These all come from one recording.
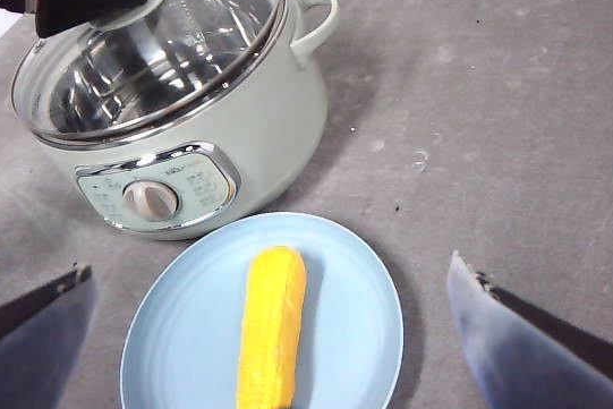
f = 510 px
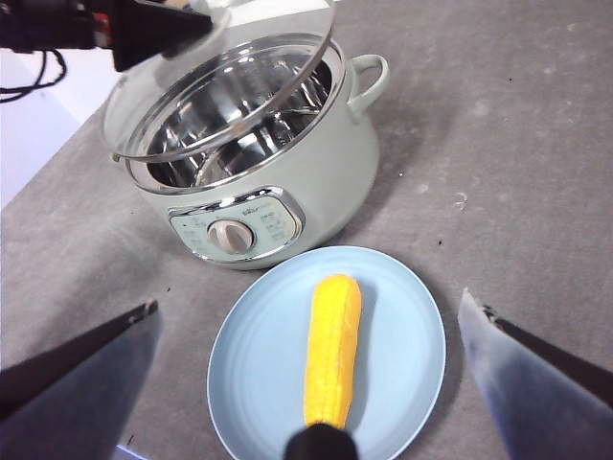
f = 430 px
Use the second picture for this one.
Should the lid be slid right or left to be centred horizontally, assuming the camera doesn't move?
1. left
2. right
2
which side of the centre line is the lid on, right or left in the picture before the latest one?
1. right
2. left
2
